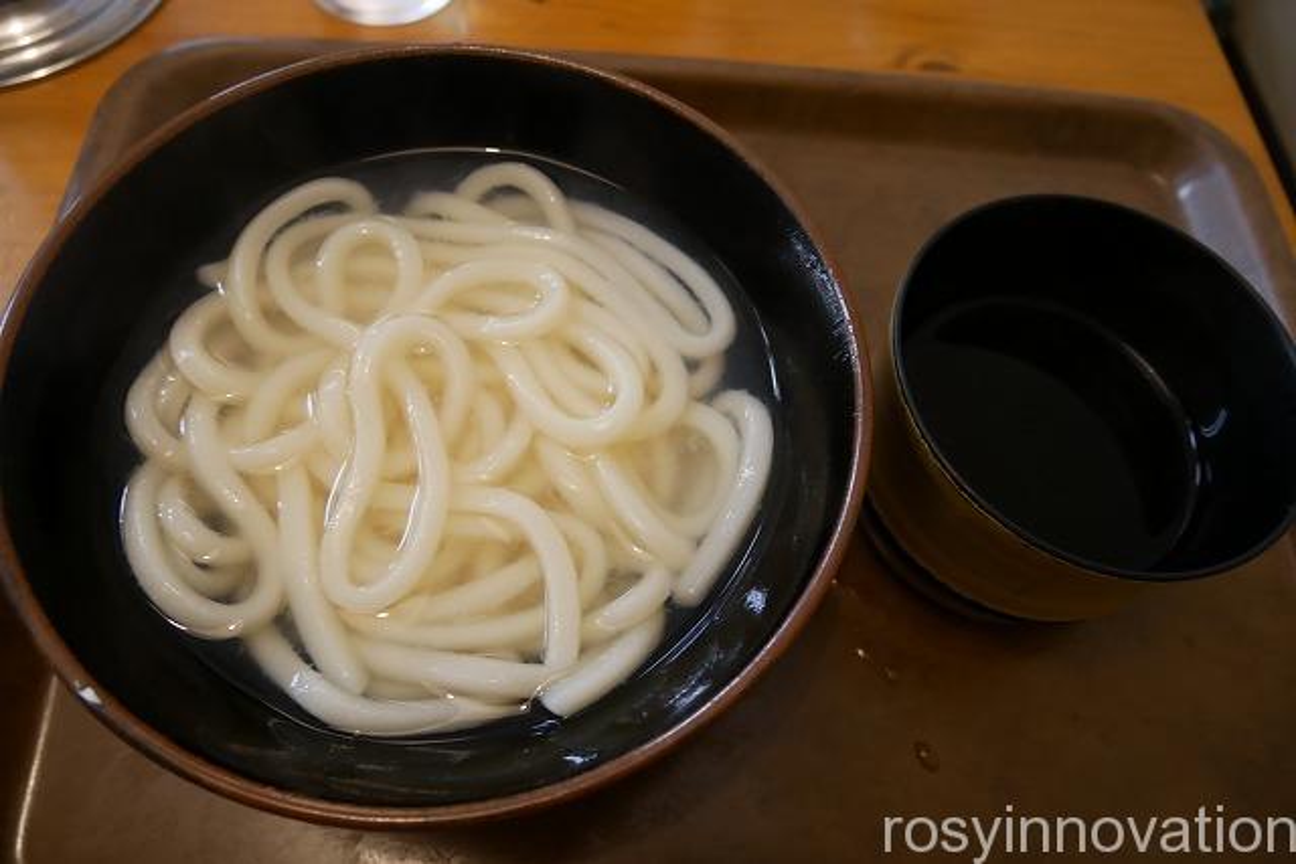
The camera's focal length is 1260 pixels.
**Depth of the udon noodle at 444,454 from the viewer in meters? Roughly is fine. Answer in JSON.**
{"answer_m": 0.27}

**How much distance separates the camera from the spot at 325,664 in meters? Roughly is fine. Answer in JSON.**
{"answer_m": 0.25}

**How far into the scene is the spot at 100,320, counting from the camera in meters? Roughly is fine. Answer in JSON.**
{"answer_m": 0.27}

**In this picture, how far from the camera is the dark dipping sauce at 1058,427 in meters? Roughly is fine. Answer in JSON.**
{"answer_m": 0.28}

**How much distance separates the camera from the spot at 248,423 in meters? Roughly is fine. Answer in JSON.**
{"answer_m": 0.27}

